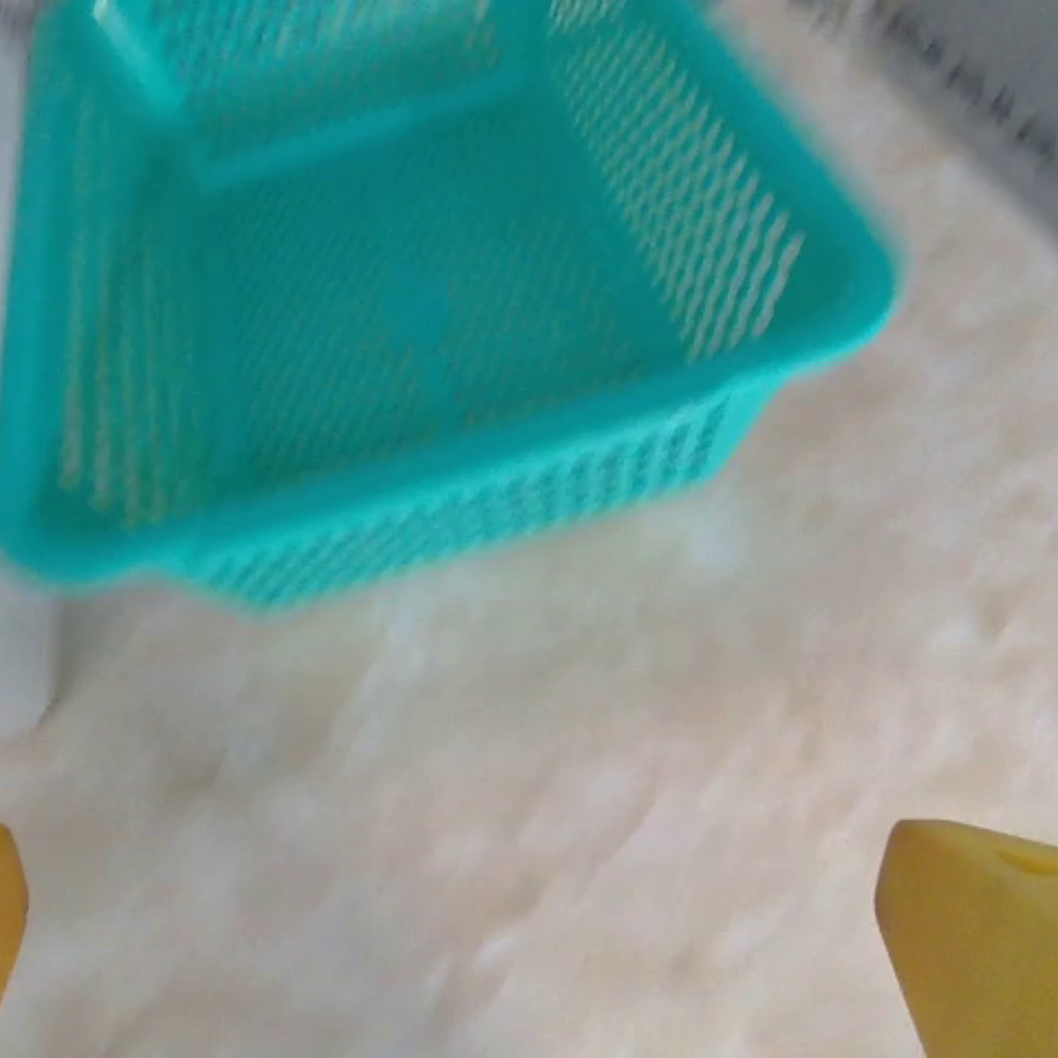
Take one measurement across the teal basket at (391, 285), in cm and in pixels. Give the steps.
True size ~ 27.0 cm
Edges: (9, 303), (891, 303)
Size in the image = 891 - 9 = 882 px
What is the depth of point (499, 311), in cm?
38.1
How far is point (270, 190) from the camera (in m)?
0.46
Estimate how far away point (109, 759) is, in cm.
31.2
